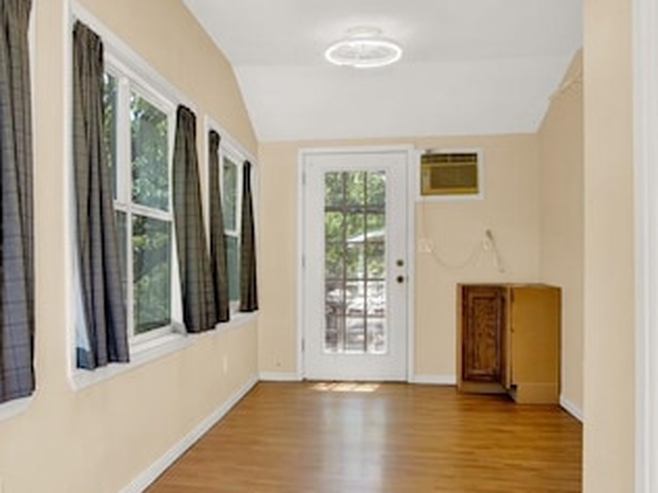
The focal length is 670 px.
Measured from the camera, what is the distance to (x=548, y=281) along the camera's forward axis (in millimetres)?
5780

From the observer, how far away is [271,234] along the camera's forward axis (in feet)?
20.7

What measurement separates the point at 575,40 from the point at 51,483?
4.27 m

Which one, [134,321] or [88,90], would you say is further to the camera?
[134,321]

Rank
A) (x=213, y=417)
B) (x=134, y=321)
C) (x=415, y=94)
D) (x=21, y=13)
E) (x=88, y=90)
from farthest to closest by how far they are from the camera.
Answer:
(x=415, y=94) → (x=213, y=417) → (x=134, y=321) → (x=88, y=90) → (x=21, y=13)

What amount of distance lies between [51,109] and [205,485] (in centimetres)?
187

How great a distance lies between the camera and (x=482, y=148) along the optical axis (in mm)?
6250

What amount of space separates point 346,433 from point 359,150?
2919 mm

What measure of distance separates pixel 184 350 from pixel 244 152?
2246 millimetres

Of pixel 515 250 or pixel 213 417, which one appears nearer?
pixel 213 417

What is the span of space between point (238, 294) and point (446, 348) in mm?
1995

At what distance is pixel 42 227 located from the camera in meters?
2.15

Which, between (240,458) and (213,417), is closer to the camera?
(240,458)

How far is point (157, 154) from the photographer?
3.58 metres

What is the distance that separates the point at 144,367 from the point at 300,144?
3574 mm

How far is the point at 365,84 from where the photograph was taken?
5.60 metres

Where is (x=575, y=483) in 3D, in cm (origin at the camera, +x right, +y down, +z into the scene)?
(118, 116, 335)

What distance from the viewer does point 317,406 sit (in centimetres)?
501

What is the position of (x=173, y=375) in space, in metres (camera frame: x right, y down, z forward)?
(-0.85, 0.71, 3.56)

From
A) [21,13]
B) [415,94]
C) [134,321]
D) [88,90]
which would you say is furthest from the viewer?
[415,94]

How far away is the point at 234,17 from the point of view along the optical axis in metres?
4.11

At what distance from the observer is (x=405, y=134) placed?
622 cm

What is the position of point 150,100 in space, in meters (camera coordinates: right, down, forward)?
(-0.93, -0.75, 3.46)
